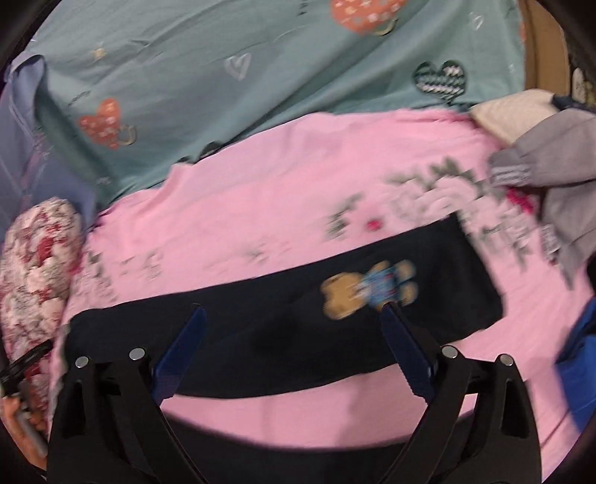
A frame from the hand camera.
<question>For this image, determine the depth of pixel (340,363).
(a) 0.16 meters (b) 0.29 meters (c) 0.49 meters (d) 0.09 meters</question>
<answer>(a) 0.16 meters</answer>
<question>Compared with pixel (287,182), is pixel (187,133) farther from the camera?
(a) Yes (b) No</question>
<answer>(a) Yes</answer>
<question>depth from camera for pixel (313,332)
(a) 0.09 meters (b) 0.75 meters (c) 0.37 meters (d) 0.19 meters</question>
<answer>(d) 0.19 meters</answer>
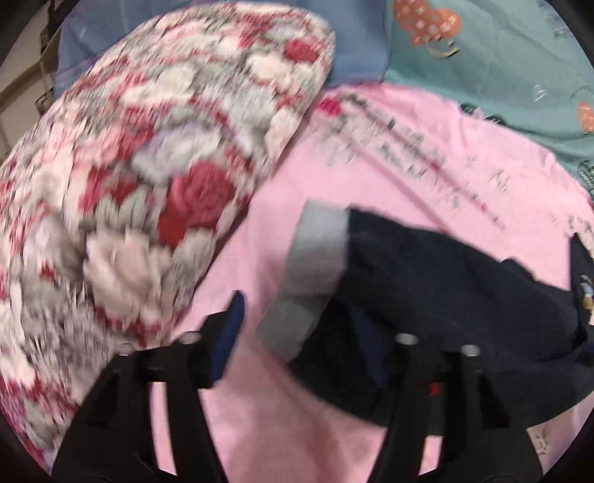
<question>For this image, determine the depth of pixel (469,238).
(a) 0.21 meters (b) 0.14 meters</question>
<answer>(a) 0.21 meters</answer>
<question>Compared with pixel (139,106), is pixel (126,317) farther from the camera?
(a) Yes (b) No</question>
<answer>(b) No</answer>
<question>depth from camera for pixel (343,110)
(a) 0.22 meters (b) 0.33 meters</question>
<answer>(b) 0.33 meters</answer>
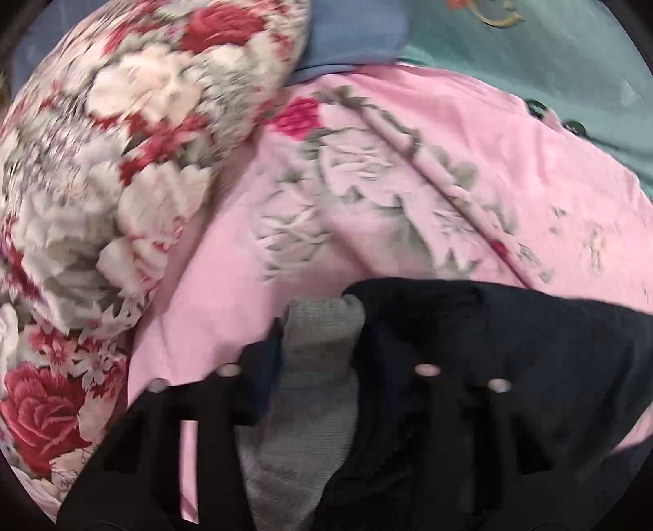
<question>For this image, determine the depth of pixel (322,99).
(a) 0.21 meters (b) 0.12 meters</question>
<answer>(a) 0.21 meters</answer>
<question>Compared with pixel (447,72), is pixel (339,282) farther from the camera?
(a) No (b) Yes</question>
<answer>(a) No</answer>
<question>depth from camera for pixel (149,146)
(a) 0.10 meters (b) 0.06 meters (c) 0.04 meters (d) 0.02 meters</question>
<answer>(a) 0.10 meters</answer>
